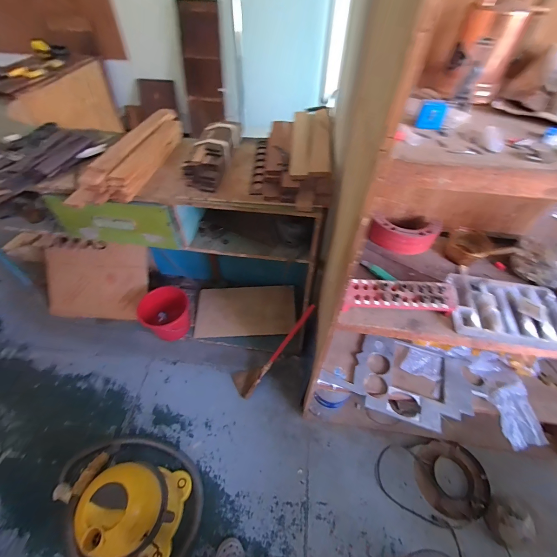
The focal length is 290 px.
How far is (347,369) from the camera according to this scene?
1.196 meters

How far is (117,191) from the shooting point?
95.3 centimetres

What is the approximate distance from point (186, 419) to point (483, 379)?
1350 mm

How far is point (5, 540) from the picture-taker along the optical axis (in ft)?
3.926

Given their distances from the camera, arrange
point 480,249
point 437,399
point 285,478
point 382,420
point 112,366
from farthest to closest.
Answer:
point 112,366
point 382,420
point 285,478
point 437,399
point 480,249

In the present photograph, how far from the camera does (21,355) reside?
1760 mm

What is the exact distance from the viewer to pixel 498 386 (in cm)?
110.1

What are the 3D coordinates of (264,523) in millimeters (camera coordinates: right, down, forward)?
(-58, 1041, 1242)

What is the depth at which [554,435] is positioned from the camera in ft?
4.490

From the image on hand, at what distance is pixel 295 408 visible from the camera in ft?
4.902

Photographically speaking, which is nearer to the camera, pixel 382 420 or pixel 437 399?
pixel 437 399

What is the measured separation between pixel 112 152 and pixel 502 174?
113.0 cm

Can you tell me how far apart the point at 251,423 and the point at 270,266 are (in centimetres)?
88.8

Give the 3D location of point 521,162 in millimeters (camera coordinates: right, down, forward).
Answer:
(348, -166, 419)

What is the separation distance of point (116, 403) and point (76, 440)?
0.219m

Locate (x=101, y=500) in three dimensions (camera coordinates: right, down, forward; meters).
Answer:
(-0.588, 0.735, 0.970)

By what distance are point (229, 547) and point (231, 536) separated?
0.071 meters

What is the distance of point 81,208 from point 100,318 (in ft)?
3.491

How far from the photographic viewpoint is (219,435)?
1.459m

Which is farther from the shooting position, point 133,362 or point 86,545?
point 133,362

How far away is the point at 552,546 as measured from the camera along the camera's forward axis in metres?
1.145

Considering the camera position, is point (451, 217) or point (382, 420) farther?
point (382, 420)

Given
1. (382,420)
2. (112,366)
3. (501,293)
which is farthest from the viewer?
(112,366)
